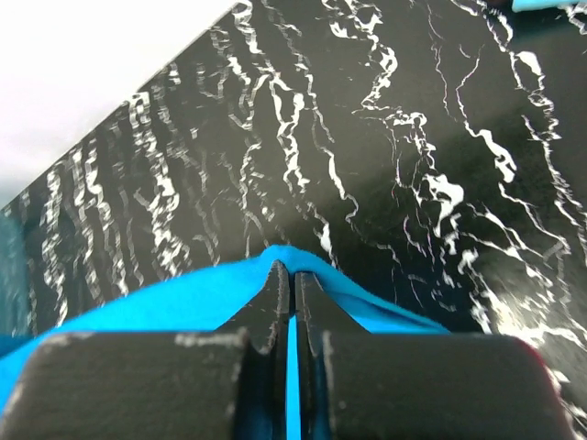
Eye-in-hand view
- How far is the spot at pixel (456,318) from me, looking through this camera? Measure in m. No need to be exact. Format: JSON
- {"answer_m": 0.31}
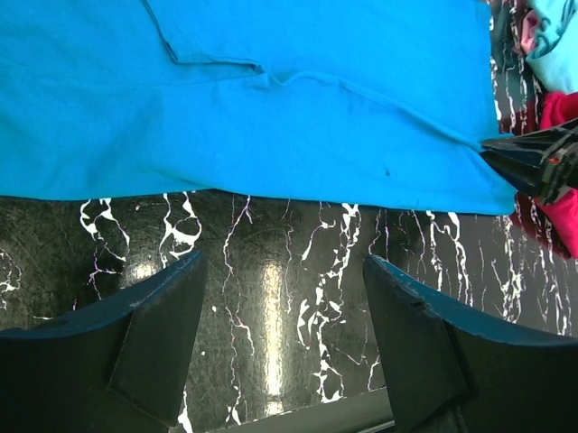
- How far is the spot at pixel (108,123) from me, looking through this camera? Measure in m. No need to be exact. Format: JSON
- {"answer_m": 0.22}
